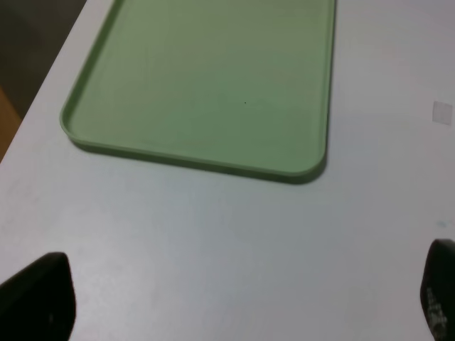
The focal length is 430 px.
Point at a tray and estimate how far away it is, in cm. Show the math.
Pixel: (213, 85)
Endpoints: (79, 76), (329, 92)
Size in pixels = √((329 - 79)² + (92 - 76)²) = 251 px
Real size ≈ 26.1 cm
Distance from the camera = focal length × real size / size in pixels = 430 × 26.1 / 251 = 44.7 cm
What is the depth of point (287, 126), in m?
0.426
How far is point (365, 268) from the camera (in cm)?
35.4
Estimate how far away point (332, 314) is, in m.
0.334
